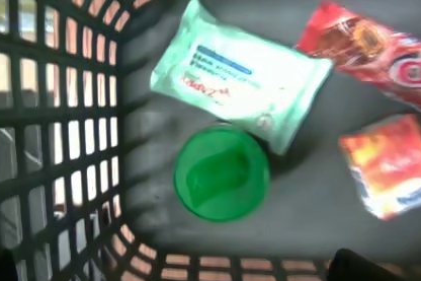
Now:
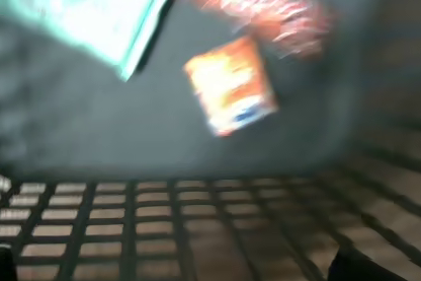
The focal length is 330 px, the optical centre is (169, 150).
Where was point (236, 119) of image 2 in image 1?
[398, 202]
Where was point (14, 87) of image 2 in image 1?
[163, 158]
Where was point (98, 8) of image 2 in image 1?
[257, 88]
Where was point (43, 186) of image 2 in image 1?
[187, 257]
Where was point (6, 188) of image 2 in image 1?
[152, 257]
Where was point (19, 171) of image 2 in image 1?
[160, 239]
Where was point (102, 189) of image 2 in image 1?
[247, 265]
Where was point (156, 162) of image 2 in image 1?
[300, 239]
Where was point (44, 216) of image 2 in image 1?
out of view
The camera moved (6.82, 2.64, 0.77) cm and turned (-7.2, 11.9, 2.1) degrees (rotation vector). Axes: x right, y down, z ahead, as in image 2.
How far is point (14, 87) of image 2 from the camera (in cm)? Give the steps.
Same point in image 1: (163, 158)
Lens distortion: small
Without the rotation = (163, 158) rotated by (7.2, -11.9, -2.1) degrees = (92, 117)
Disparity in x = 92 − 14 = 78 px
Pixels from centre = 92 − 169 = -77 px
Depth = (focal length × move right − pixels from centre × move ahead) ÷ disparity = (330 × 6.82 − (-77) × 0.77) ÷ 78 = (2250.6 − (-59.29)) ÷ 78 = 2309.89 ÷ 78 = 29.6 cm
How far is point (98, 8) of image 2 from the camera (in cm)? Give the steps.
Same point in image 1: (257, 88)
Lens distortion: small
Without the rotation = (257, 88) rotated by (7.2, -11.9, -2.1) degrees = (185, 44)
Disparity in x = 185 − 98 = 87 px
Pixels from centre = 185 − 169 = 16 px
Depth = (focal length × move right − pixels from centre × move ahead) ÷ disparity = (330 × 6.82 − 16 × 0.77) ÷ 87 = (2250.6 − 12.32) ÷ 87 = 2238.28 ÷ 87 = 25.7 cm
